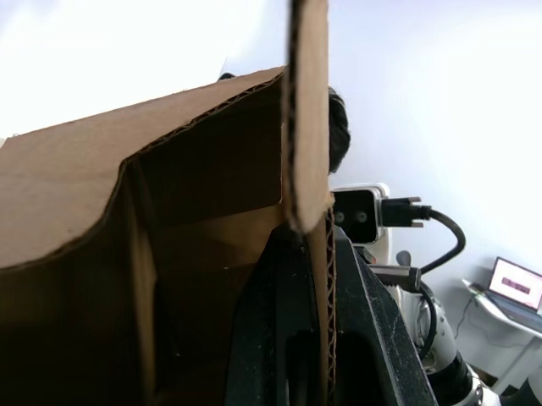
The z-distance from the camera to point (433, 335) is 0.295 meters.
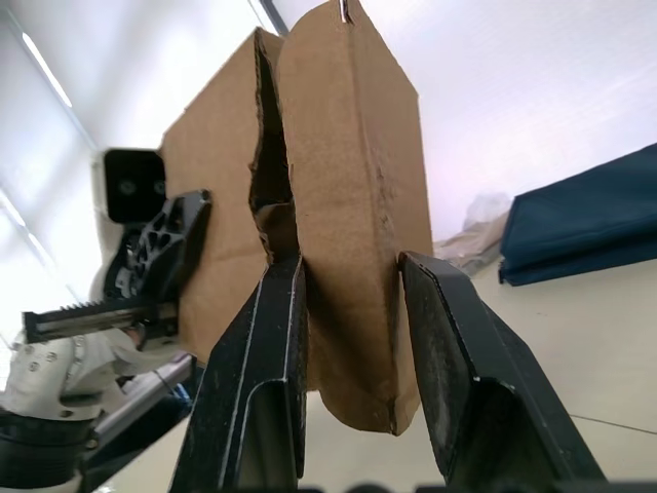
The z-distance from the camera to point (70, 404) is 0.253 meters.
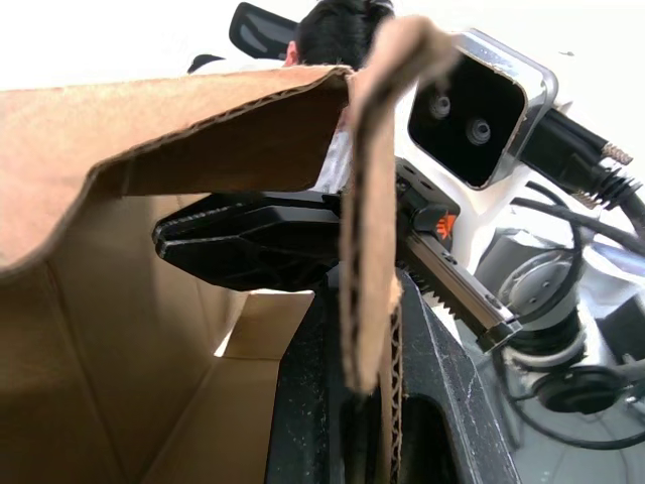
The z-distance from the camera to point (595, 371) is 0.284 meters.
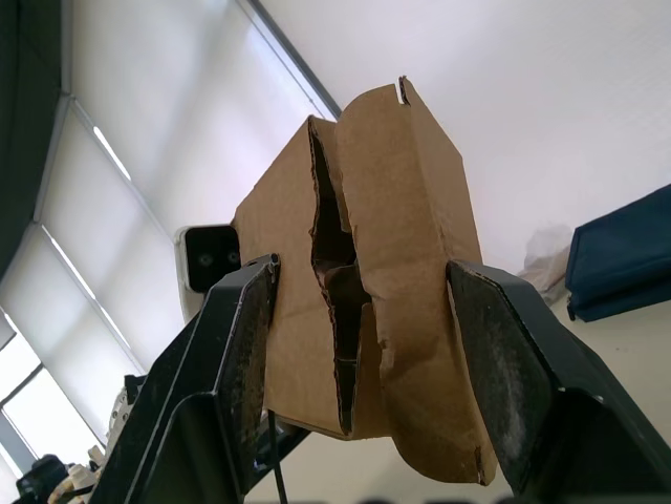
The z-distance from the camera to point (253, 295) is 0.085 meters.
